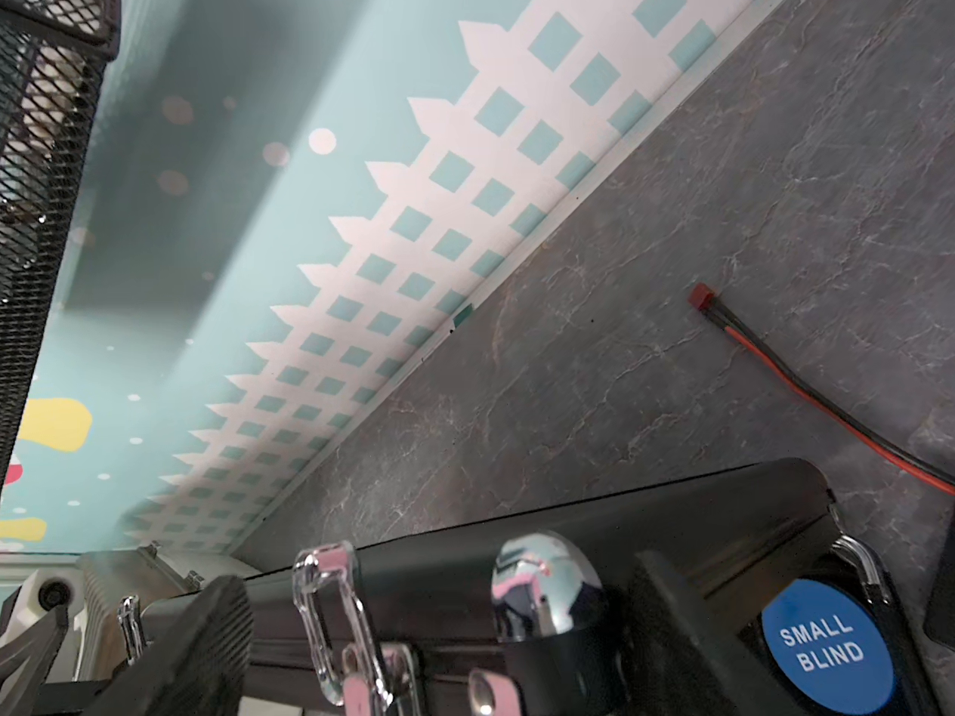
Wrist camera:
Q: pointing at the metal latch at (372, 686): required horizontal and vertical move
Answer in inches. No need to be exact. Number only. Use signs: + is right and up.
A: -1, -1
